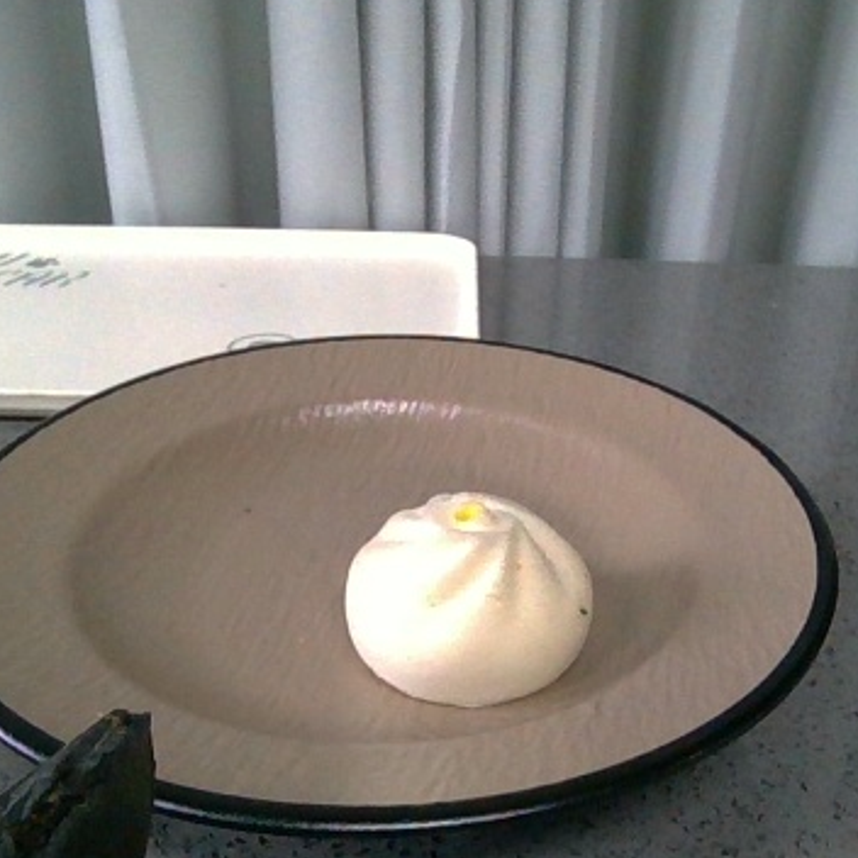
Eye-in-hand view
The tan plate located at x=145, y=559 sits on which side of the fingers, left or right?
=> left
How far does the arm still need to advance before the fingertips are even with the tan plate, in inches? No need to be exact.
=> 6
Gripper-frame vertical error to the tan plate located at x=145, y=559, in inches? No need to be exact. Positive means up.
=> -3
